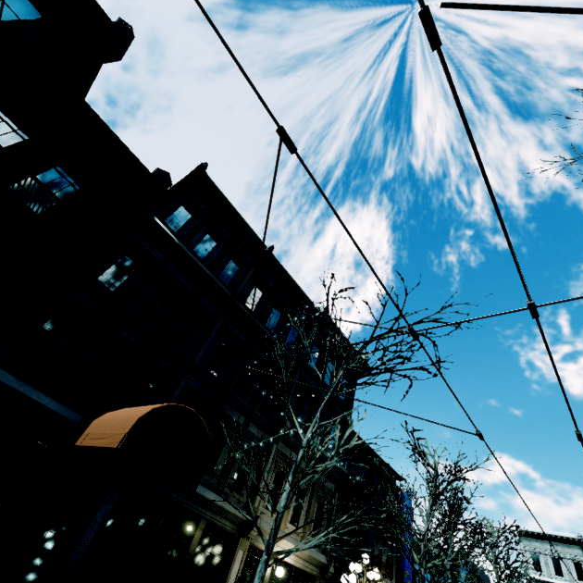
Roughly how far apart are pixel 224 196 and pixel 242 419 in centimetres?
1012

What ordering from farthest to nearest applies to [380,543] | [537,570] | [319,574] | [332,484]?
1. [537,570]
2. [380,543]
3. [332,484]
4. [319,574]

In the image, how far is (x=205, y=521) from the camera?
990 centimetres

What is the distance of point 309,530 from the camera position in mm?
12672

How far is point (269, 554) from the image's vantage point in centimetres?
725

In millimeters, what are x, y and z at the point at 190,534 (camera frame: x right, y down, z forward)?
(-3263, 7794, 9468)

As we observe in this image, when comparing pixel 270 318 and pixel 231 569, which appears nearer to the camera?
pixel 231 569

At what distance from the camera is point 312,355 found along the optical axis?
659 inches

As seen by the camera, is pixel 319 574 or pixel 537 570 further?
pixel 537 570

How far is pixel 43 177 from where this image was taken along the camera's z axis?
29.1 ft

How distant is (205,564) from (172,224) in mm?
12226

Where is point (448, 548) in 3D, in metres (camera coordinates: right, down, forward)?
(6.95, 11.37, 13.14)

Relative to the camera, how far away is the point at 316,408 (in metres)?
15.6

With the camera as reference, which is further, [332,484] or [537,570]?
[537,570]

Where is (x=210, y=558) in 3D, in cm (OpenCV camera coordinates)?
(-268, 881, 973)

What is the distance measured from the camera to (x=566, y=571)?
92.0 feet

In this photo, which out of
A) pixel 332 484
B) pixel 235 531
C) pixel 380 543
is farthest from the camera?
pixel 380 543

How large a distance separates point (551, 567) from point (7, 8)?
175 feet

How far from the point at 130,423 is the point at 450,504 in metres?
18.5

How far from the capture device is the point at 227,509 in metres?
10.2

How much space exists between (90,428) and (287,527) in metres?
9.47

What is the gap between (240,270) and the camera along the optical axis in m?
14.6

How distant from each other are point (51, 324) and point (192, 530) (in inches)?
307
